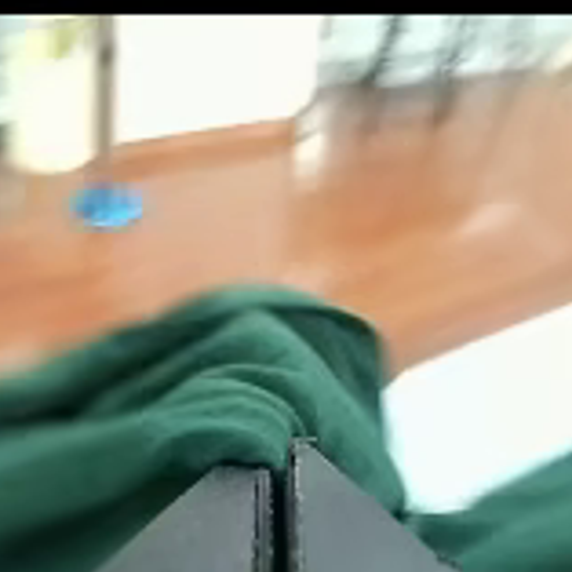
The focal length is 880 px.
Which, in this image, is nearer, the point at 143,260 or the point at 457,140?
the point at 143,260

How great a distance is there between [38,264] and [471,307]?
63.7cm

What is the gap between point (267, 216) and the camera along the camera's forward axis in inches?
57.34

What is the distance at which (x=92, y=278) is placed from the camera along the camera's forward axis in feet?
4.027

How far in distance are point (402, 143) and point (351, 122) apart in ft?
0.407

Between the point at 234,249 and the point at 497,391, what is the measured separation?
1.515 feet

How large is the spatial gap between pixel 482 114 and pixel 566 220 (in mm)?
481

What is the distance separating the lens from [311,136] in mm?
1749

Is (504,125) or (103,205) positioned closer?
(103,205)

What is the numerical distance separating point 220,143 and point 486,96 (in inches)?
30.59

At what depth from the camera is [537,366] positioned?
1.180 m

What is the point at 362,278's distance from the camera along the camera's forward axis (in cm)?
134.1

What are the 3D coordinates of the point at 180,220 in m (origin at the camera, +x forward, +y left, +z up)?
(1.398, 0.168, 0.104)

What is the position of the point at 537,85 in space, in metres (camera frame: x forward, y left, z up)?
(2.247, -0.637, 0.508)

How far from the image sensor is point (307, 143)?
1722 mm

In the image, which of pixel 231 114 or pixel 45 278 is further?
pixel 231 114

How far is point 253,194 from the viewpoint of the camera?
1.511 metres

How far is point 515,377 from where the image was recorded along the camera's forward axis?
1150mm

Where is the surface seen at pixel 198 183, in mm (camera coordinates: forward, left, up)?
(1511, 150, 174)

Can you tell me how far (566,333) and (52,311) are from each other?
28.41 inches

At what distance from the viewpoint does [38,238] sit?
1.288 m
